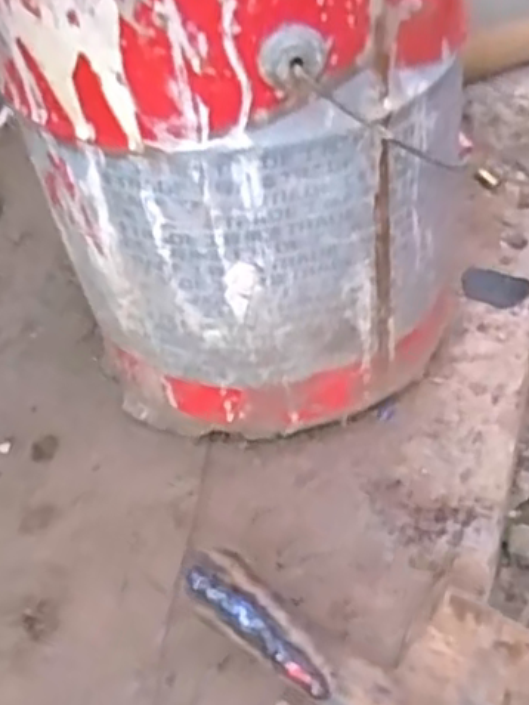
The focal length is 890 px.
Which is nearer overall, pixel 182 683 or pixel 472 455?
pixel 182 683

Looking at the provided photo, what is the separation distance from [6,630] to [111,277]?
0.237m

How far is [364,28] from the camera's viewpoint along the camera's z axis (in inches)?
16.46

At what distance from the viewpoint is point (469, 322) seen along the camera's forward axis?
2.254ft

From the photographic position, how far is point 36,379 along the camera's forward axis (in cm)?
71.5

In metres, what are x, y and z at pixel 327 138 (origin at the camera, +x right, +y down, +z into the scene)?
(0.032, -0.108, 0.447)

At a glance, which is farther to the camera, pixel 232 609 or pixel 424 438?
pixel 424 438

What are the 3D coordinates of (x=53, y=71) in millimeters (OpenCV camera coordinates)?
(-103, -138, 446)

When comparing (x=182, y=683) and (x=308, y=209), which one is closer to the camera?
(x=308, y=209)

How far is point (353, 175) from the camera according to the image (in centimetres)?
47.5

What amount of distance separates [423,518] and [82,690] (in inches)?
9.46

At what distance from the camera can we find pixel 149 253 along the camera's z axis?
0.510 meters

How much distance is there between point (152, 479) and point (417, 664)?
226mm

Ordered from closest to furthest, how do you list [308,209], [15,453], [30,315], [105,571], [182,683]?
[308,209] < [182,683] < [105,571] < [15,453] < [30,315]

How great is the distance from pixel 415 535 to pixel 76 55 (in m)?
0.361

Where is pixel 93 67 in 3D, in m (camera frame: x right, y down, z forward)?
(-0.080, -0.135, 0.427)

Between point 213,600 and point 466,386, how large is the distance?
25.6cm

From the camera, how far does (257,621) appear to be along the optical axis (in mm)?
500

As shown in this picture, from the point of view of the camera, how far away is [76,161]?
19.26 inches

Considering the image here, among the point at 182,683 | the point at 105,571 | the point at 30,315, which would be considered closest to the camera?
the point at 182,683

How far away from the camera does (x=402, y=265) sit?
546 mm

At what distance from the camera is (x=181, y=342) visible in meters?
0.564

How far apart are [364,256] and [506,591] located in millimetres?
258
